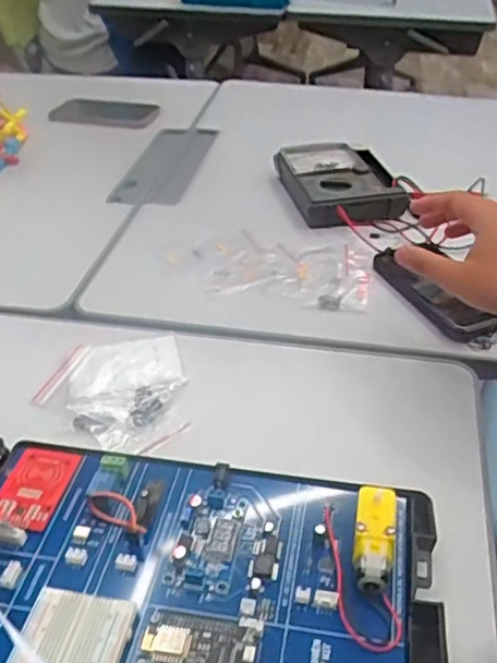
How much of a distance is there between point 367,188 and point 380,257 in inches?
4.21

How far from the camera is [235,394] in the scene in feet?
1.75

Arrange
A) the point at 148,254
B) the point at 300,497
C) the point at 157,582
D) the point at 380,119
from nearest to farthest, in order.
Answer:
the point at 157,582 → the point at 300,497 → the point at 148,254 → the point at 380,119

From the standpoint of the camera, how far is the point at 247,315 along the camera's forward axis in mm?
603

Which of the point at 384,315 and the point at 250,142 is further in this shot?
the point at 250,142

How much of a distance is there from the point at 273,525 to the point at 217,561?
4.1 cm

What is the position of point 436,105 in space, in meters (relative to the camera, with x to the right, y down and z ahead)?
(0.301, -0.360, 1.030)

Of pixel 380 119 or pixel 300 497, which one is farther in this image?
pixel 380 119

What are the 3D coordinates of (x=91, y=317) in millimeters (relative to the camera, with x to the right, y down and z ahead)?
(-151, -13, 622)

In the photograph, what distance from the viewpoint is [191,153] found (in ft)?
2.99

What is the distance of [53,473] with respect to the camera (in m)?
0.43

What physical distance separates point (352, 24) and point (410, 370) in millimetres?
1022

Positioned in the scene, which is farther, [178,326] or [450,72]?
[450,72]

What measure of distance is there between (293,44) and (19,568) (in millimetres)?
2704

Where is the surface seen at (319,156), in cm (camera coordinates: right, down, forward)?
(8.7, -21.2, 78.6)

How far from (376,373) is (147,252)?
0.30 metres

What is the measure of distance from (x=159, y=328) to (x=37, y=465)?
20.3 cm

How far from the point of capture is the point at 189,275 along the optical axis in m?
0.67

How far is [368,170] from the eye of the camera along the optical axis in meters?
0.76

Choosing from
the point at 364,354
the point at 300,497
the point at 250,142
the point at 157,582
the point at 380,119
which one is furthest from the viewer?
the point at 380,119

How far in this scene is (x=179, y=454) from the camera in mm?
499

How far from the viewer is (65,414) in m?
0.51

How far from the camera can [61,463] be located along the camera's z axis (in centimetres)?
43.4
